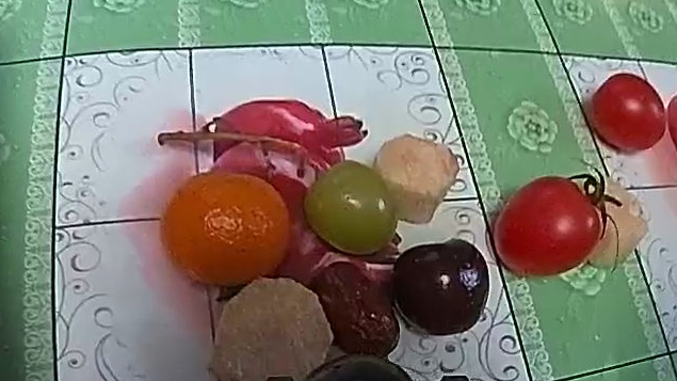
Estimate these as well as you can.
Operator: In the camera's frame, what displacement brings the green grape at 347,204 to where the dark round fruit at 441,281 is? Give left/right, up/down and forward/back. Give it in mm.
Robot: 27 mm to the right, then 22 mm down, then 6 mm back.
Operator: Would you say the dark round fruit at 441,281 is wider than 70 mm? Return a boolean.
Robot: False
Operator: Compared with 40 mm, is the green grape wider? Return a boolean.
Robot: False
